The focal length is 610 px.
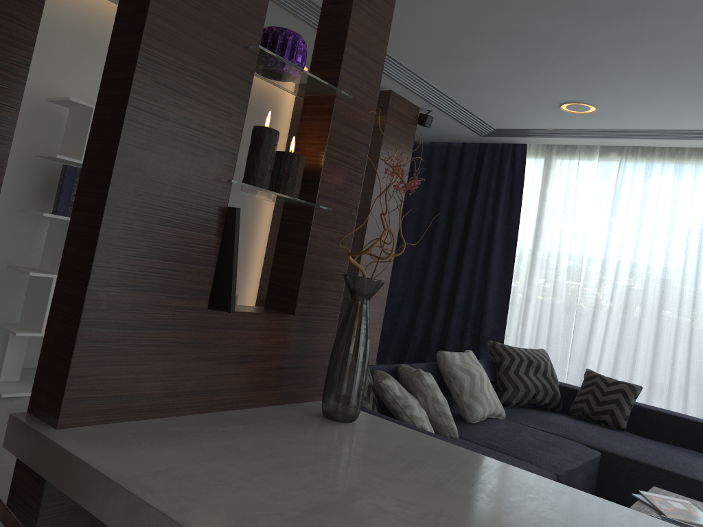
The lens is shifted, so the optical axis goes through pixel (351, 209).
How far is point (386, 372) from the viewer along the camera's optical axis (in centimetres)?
338

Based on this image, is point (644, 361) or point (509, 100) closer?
point (509, 100)

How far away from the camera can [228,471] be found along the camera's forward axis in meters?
0.98

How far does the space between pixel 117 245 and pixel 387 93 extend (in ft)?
13.0

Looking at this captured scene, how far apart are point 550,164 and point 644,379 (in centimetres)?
203

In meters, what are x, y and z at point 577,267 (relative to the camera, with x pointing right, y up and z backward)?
(2.01, -0.52, -5.41)

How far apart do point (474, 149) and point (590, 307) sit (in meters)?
1.88

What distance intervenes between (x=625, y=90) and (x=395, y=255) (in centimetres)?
325

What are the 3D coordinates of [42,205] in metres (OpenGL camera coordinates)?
(-1.99, 0.03, -3.90)

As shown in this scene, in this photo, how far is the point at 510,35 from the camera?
135 inches

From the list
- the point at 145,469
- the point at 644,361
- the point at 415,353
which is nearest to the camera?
the point at 145,469

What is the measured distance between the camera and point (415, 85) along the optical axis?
182 inches

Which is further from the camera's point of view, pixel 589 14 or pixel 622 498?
pixel 622 498

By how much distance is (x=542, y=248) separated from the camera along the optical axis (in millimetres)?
5639

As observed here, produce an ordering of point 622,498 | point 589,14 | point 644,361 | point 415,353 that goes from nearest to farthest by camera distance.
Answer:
point 589,14
point 622,498
point 644,361
point 415,353

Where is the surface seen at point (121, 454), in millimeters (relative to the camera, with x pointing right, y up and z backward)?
(-370, -394, -973)

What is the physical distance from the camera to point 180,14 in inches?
45.5

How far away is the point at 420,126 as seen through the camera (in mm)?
5857

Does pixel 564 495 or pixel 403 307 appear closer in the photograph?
pixel 564 495

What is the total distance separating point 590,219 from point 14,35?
4.73 m

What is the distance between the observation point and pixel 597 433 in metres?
3.93

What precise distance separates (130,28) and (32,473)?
2.66 feet

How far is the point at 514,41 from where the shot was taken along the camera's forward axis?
11.5 ft
